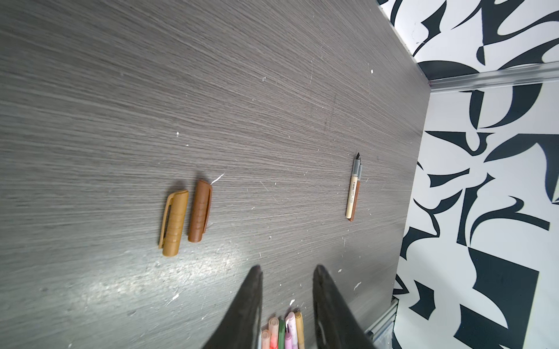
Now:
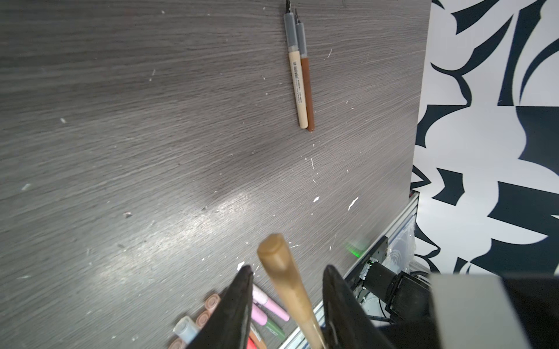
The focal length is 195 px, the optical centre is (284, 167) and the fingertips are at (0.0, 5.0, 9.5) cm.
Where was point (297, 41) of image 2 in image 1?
[358, 172]
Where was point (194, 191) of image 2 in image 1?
[294, 236]
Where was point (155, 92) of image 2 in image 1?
[303, 180]
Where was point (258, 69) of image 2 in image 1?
[338, 180]
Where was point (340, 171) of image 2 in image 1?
[356, 255]
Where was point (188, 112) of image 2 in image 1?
[309, 193]
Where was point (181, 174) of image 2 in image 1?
[295, 224]
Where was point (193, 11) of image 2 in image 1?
[326, 151]
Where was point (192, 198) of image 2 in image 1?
[292, 240]
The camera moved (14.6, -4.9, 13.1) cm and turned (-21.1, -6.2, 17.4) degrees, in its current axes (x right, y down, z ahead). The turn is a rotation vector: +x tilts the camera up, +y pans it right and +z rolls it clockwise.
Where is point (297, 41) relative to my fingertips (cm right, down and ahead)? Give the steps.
In image 1: (358, 172)
Lens distortion: small
With the camera's turn undone = (358, 172) rotated by (21.1, 6.2, -17.4) degrees = (377, 67)
Parallax in x = 377 − 297 = 80 px
Pixels from centre = 377 − 284 = 93 px
Depth = (focal length × move right − pixels from centre × move ahead) ÷ parallax = (195 × 14.6 − 93 × 13.1) ÷ 80 = (2847 − 1218.3) ÷ 80 = 1628.7 ÷ 80 = 20.4 cm
Right of the camera ≈ 1.4 cm
Down from the camera ≈ -12.4 cm
Offset = (right, down, depth) − fingertips = (1.4, -12.4, 20.4) − (0.0, 5.0, 9.5) = (1.4, -17.4, 10.9) cm
Between the fingers? no
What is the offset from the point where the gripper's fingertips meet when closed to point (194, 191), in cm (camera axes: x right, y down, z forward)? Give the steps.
In image 1: (294, 236)
Lens distortion: small
With the camera's turn undone = (294, 236) rotated by (21.1, 6.2, -17.4) degrees = (323, 154)
Parallax in x = 323 − 194 = 129 px
Pixels from centre = 323 − 284 = 39 px
Depth = (focal length × move right − pixels from centre × move ahead) ÷ parallax = (195 × 14.6 − 39 × 13.1) ÷ 129 = (2847 − 510.9) ÷ 129 = 2336.1 ÷ 129 = 18.1 cm
Right of the camera = (x − centre x) × depth ÷ focal length = (194 − 284) × 18.1 ÷ 195 = -8.4 cm
Down from the camera = (y − centre y) × depth ÷ focal length = (191 − 167) × 18.1 ÷ 195 = 2.2 cm
Offset = (right, down, depth) − fingertips = (-8.4, 2.2, 18.1) − (0.0, 5.0, 9.5) = (-8.4, -2.8, 8.6) cm
Between the fingers? no
